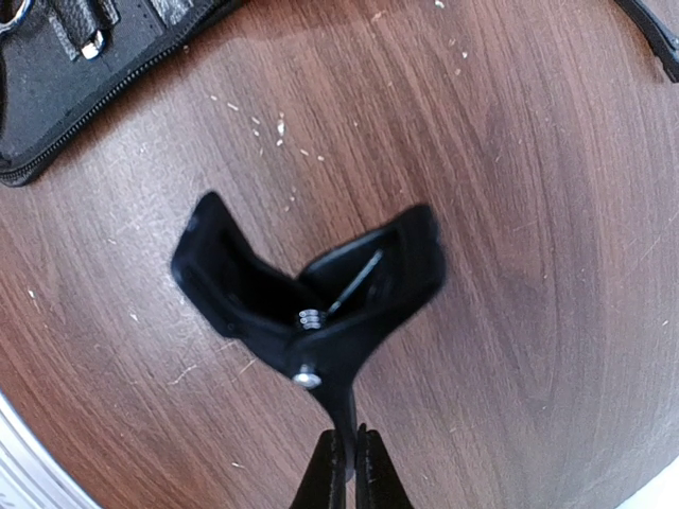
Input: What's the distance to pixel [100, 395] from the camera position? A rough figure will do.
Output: Around 5 in.
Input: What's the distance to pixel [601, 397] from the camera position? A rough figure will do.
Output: Around 7 in.
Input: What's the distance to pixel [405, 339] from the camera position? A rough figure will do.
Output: Around 6 in.
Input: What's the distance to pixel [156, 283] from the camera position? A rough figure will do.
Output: Around 5 in.
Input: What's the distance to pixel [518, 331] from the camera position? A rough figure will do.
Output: Around 6 in.
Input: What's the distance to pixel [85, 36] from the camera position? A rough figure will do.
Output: Around 3 in.
